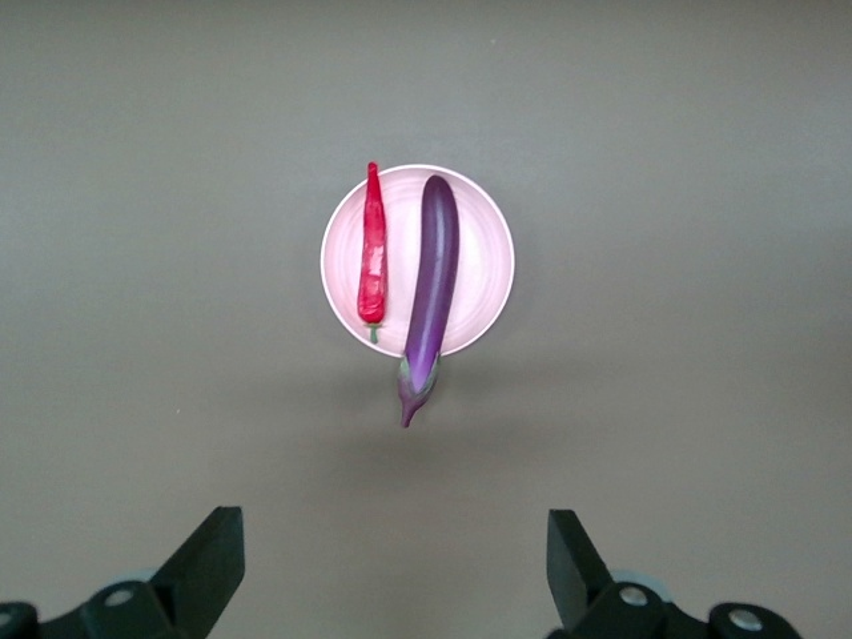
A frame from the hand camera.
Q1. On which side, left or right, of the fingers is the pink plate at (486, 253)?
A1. Compared with the jaws, the pink plate at (486, 253) is off to the right.

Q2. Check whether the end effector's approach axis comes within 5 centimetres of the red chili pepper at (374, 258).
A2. no

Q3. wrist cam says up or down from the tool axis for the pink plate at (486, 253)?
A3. For the jaws to point directly at the pink plate at (486, 253), the camera frame direction is up.

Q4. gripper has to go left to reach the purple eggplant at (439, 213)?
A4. no

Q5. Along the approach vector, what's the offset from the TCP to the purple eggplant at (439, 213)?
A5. Only counting the approach direction, the purple eggplant at (439, 213) is forward of the fingertip plane by 33.1 centimetres.

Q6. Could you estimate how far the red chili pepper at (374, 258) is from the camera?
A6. Judging by eye, the red chili pepper at (374, 258) is 52.2 centimetres from the camera.

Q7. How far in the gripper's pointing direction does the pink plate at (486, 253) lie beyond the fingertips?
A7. Ignoring sideways offset, the pink plate at (486, 253) is ahead of the fingertips along the tool axis by 38.7 centimetres.

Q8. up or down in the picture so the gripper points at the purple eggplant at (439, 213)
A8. In image space, the end effector points at the purple eggplant at (439, 213) after moving up.

